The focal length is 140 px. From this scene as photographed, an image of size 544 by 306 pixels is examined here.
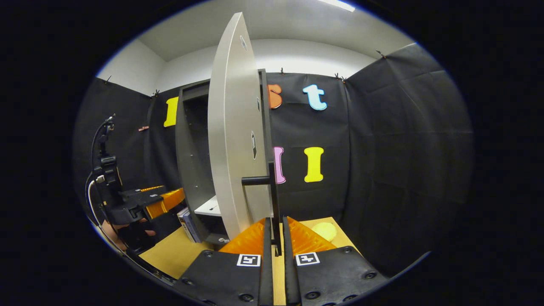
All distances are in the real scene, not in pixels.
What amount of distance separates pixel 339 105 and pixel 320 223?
1.134 metres

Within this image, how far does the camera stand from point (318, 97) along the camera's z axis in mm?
1080

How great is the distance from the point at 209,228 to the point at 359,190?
113.8 centimetres

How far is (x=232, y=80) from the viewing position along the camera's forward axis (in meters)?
0.137

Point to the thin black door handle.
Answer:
[273,191]

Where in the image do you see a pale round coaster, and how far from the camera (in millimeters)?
[325, 230], 618 millimeters

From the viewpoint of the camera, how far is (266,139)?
0.467m

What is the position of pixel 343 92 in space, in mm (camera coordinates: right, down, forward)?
(706, -717, 1086)

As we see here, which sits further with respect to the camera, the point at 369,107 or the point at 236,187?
the point at 369,107

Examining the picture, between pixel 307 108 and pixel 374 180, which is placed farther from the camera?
pixel 307 108

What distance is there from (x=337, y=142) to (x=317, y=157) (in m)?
0.247

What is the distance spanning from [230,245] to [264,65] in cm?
152.5

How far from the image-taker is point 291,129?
1.093 m

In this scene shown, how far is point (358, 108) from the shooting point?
94.7 cm

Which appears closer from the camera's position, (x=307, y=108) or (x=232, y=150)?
(x=232, y=150)

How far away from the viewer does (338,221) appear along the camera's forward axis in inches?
45.68

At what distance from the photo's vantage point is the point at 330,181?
113.3 centimetres

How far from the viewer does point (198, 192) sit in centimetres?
48.3

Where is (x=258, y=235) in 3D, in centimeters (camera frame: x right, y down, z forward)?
(-1.2, 7.8, 9.8)
